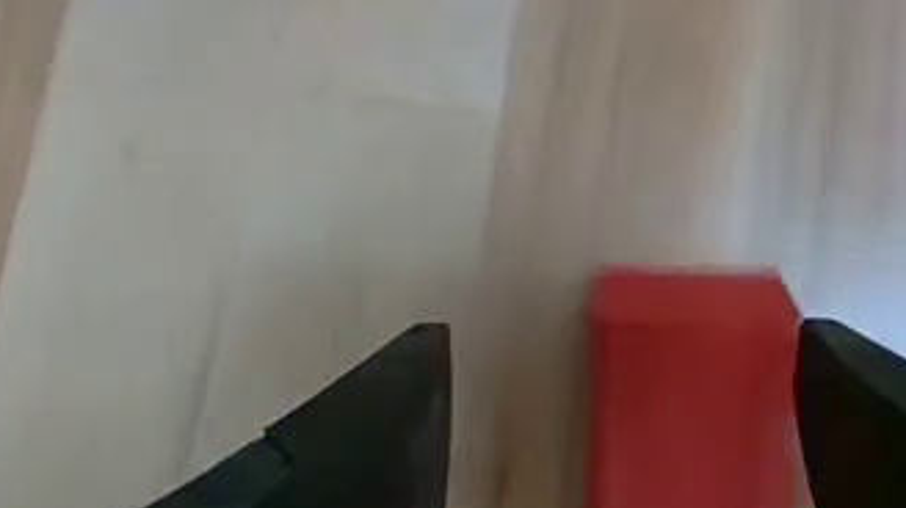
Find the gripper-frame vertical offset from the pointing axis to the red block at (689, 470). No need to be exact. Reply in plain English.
Approximately 2 centimeters down.

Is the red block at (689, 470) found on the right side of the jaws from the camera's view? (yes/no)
yes

